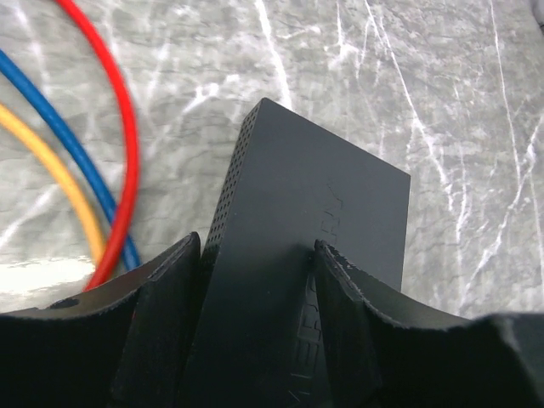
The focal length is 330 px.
- Please report the distance between the lens and pixel x=466, y=371.
A. 4.0 centimetres
B. 2.1 centimetres
C. 7.7 centimetres
D. 14.7 centimetres
- A.
- Work out how far pixel x=442, y=161 is from the camera's viewpoint.
A. 39.5 centimetres
B. 15.9 centimetres
C. 25.1 centimetres
D. 62.3 centimetres
- C.
- Compute the depth of pixel x=37, y=49 in camera coordinates.
A. 14.4 centimetres
B. 3.9 centimetres
C. 7.5 centimetres
D. 27.7 centimetres
- A.
- Depth comparison between pixel x=156, y=221 and pixel x=211, y=366: which is farther?
A. pixel x=211, y=366
B. pixel x=156, y=221
- B.
- Can you tell how far pixel x=14, y=31 is from the camera?
A. 14.1 centimetres
B. 8.0 centimetres
- A.
- I'm wondering how far pixel x=466, y=371 is from pixel x=211, y=366.
A. 15.1 centimetres
B. 10.4 centimetres
- B.
